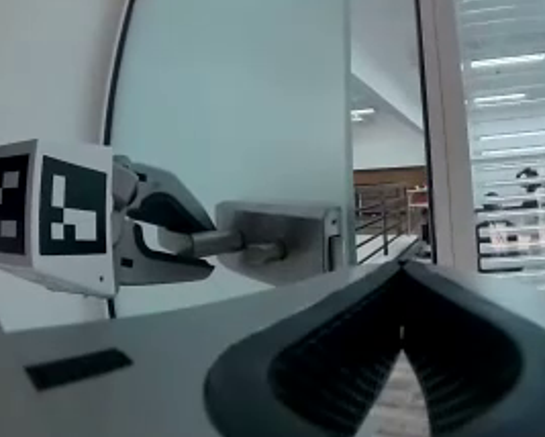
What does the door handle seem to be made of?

Metal

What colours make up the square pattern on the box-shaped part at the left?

Black and white

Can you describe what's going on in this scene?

A gripper with dark fingers is reaching toward the lever handle of a pale door that stands partly open. A second set of gripper fingers, attached to a white block with a square marker pattern, appears to be at the handle from the left. Through the gap there is a bright indoor space with a railing, and window blinds are visible on the right.

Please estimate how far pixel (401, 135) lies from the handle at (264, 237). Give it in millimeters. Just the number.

262

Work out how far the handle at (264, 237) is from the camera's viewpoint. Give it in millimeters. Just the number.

312

